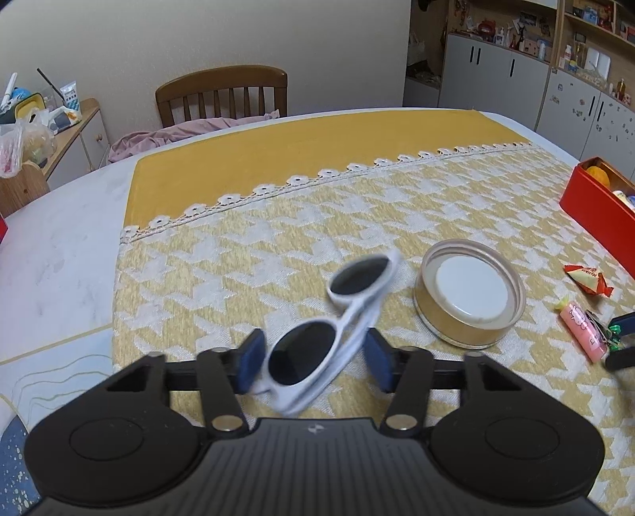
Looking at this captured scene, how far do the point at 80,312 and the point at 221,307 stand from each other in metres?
0.126

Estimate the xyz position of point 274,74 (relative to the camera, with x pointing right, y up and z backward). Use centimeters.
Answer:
(-12.4, 58.0, -76.8)

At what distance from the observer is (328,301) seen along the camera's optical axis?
19.0 cm

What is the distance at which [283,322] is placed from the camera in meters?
0.180

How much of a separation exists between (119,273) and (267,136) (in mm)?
266

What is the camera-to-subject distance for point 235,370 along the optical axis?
0.313ft

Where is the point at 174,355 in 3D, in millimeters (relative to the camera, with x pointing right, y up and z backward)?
(-86, -55, -160)

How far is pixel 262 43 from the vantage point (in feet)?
2.735

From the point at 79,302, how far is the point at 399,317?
0.812ft

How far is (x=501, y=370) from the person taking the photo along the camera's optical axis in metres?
0.077

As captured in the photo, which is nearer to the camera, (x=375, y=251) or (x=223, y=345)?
(x=223, y=345)

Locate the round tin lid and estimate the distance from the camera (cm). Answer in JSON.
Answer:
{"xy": [468, 294], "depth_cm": 16.9}

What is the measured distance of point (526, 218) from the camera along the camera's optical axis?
26.2 centimetres

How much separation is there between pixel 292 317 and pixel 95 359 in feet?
0.468

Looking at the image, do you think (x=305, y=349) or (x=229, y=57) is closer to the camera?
(x=305, y=349)

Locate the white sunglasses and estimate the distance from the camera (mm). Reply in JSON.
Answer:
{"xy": [305, 352], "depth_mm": 149}

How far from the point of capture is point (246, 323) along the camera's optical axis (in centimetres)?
17.9

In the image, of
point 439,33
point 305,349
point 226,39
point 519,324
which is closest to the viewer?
point 305,349

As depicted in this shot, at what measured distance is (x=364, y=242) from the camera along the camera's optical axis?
230 mm
